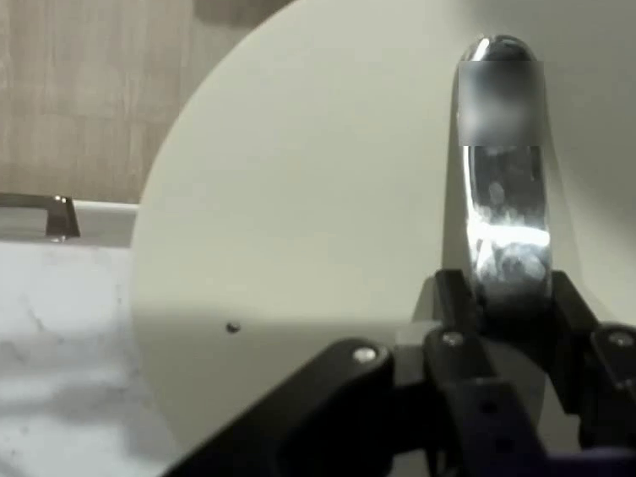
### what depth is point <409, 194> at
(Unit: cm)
16.4

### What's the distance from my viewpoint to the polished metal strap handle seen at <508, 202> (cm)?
14.8

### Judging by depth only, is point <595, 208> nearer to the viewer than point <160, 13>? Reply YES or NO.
YES

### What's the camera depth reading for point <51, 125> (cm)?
119.6

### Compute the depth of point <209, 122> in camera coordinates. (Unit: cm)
16.1

